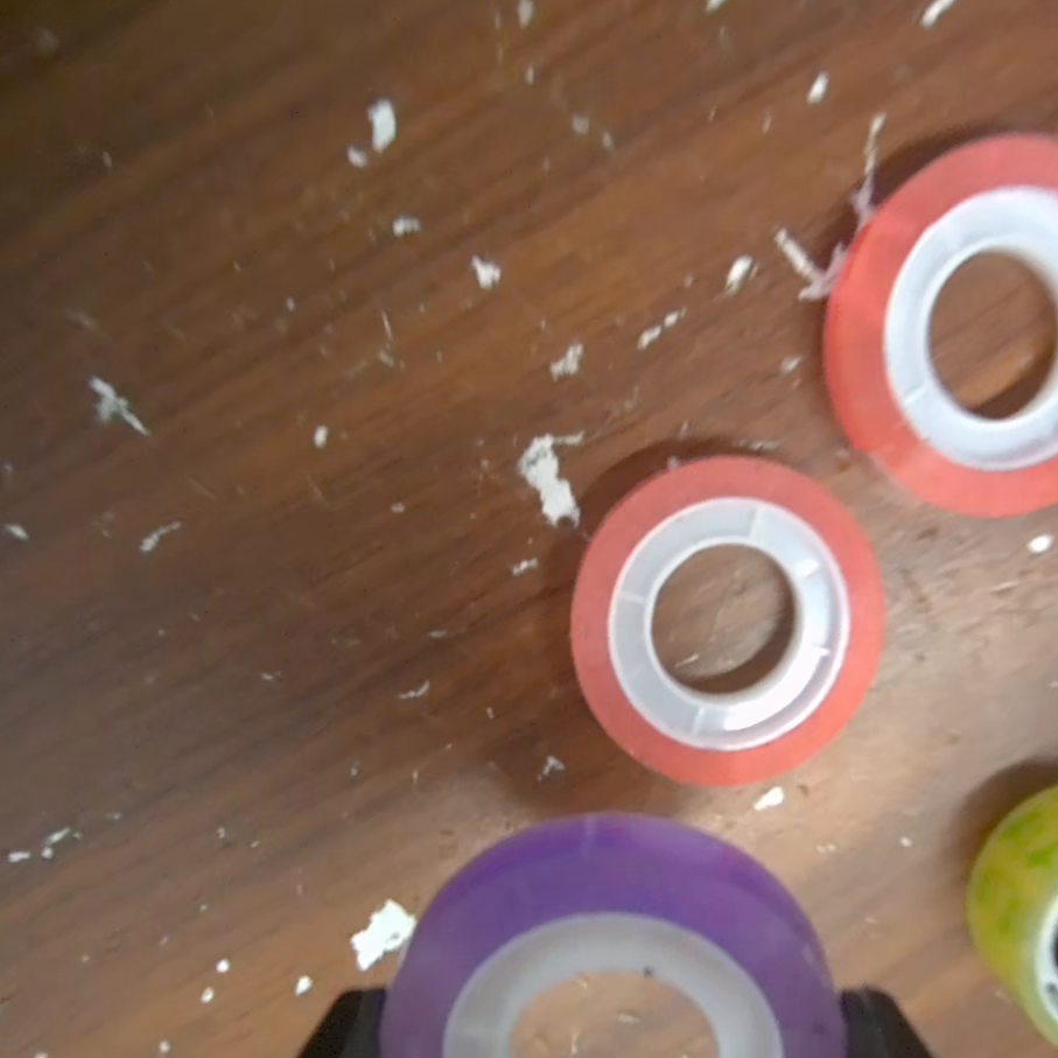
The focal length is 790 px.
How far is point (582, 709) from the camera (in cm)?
13.6
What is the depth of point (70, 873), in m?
0.13
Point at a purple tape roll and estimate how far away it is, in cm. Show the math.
Position in the image: (605, 894)
Opposite edges: (384, 1008), (839, 1008)
Size in pixels = 839 − 384 = 455 px
Real size ≈ 4.7 cm
Distance from the camera = focal length × real size / size in pixels = 790 × 4.7 / 455 = 8.2 cm
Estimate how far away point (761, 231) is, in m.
0.12
